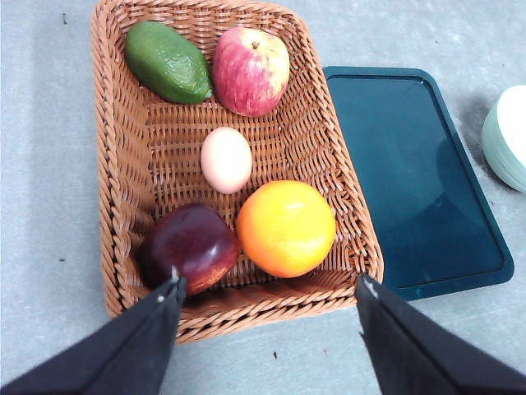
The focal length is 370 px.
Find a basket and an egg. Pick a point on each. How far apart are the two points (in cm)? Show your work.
Basket: at (150, 137), depth ≈ 33.7 cm
Egg: at (225, 150), depth ≈ 30.7 cm
Gap in the image plane ≈ 7.3 cm
Depth gap = 33.7 - 30.7 = 3.0 cm
Distance = √(gap in the image plane² + depth gap²) = √(7.3² + 3.0²) = 7.9 cm
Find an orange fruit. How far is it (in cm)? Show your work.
Location: (285, 224)
Opposite edges: (253, 194), (321, 262)
Apparent size = √((321 - 253)² + (262 - 194)²) = 96 px
Actual size ≈ 7.3 cm
Depth = focal length × actual size / apparent size = 370 × 7.3 / 96 = 28.1 cm
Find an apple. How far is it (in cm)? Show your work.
Location: (251, 66)
Opposite edges: (243, 114), (257, 30)
Apparent size = √((257 - 243)² + (114 - 30)²) = 85 px
Actual size ≈ 7.5 cm
Depth = focal length × actual size / apparent size = 370 × 7.5 / 85 = 32.6 cm
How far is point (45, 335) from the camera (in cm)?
26.6
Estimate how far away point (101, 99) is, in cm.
28.3
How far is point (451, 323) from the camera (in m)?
0.354
